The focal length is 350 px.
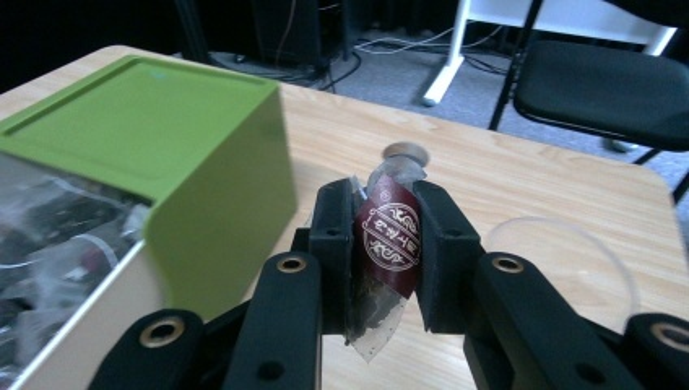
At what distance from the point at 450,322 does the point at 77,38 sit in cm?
144.1

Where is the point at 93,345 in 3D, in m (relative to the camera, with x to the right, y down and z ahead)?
(-0.107, 0.065, 0.150)

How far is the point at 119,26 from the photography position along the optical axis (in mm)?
1228

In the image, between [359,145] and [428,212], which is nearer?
[428,212]

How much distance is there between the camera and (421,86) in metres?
1.658

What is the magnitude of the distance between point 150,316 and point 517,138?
421 millimetres

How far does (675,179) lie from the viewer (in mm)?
1189

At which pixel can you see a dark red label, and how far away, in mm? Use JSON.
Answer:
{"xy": [390, 236], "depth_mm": 85}

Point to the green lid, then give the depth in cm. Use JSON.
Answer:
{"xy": [153, 137], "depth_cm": 20.5}

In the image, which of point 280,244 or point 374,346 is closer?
point 374,346

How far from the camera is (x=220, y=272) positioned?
8.95 inches

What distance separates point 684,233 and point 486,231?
3.757 ft

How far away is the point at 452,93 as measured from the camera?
5.294ft

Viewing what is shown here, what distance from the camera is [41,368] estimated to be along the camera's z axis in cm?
13.0

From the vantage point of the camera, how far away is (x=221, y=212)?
214mm

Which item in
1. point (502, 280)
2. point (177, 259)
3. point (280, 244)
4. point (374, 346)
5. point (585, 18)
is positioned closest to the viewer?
point (502, 280)

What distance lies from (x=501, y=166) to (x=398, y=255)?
0.327 m

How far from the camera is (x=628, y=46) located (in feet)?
4.766

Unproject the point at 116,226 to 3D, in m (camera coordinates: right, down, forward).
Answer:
(-0.133, 0.019, 0.206)
